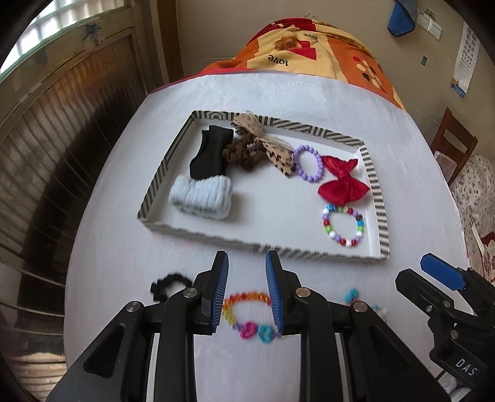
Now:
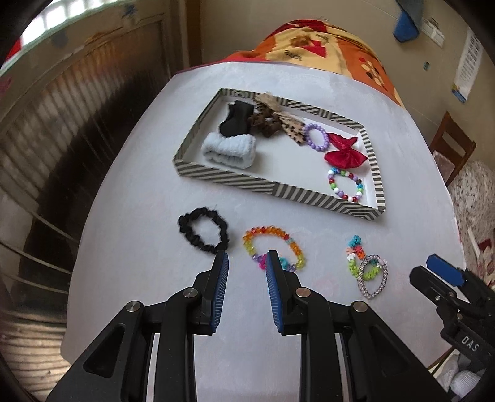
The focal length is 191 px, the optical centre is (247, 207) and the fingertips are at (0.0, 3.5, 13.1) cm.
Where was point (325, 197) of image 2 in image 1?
[318, 253]
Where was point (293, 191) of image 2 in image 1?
[279, 248]
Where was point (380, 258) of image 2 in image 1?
[379, 311]
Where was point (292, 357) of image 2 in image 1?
out of view
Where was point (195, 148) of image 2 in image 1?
[163, 195]
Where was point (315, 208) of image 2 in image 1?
[306, 261]
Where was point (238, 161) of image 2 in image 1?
[211, 213]
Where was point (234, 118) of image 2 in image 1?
[206, 152]
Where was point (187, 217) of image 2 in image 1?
[160, 285]
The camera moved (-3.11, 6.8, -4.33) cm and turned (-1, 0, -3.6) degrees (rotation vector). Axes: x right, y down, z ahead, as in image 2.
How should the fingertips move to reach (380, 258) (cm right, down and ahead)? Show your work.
Same point in image 1: (379, 311)
Lens distortion: too large to triangulate
Depth ~ 22.1 cm
Right of the camera ~ 19.3 cm
Down from the camera ~ 7.5 cm
Offset = (right, down, depth) - fingertips = (19.3, 7.5, 22.1) - (0.0, 3.5, 13.1) = (19.3, 4.0, 9.0) cm
If I closed now, would that point be between the fingertips? no
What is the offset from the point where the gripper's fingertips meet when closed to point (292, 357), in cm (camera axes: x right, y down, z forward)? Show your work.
Same point in image 1: out of view, so can't triangulate
Depth ~ 17.5 cm
Right of the camera ~ 5.4 cm
Down from the camera ~ 18.3 cm
Offset = (right, down, depth) - fingertips = (5.4, 18.3, 17.5) - (0.0, 3.5, 13.1) = (5.4, 14.8, 4.4) cm
If I closed now, would that point be between the fingertips? no
